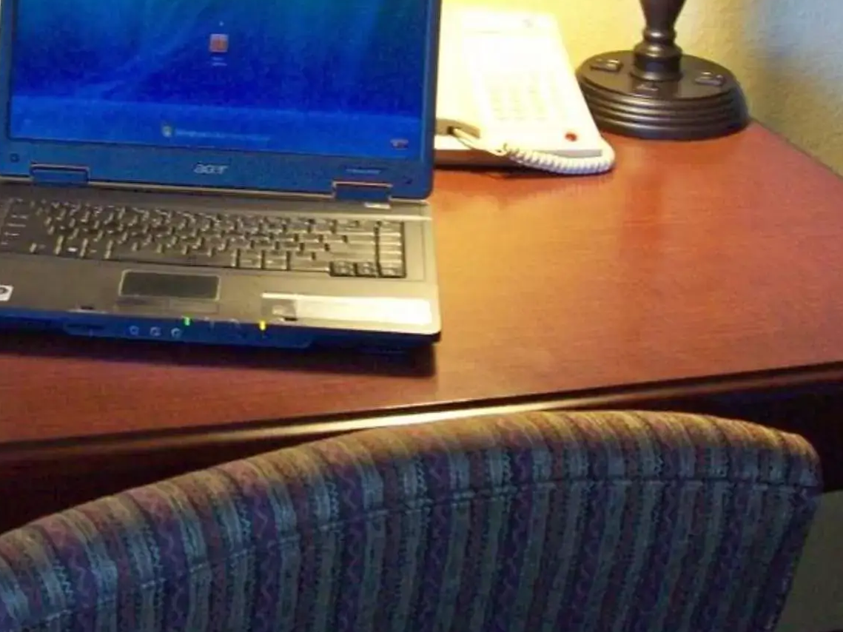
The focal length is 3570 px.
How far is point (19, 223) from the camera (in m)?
2.78
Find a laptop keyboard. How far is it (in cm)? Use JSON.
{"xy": [193, 235], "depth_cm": 277.8}
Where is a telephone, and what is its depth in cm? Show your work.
Position in the image: (512, 95)
Edge pixels: (445, 15), (583, 175)
Size in the image = sqrt((583 - 445)^2 + (175 - 15)^2) = 211 px
True size: about 18.1 cm
Depth = focal length * true size / size in the image = 3570 * 18.1 / 211 = 306.2 cm
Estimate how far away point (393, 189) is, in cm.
287.4
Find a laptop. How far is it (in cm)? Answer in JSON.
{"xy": [213, 109], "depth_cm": 288.8}
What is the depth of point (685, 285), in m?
2.79
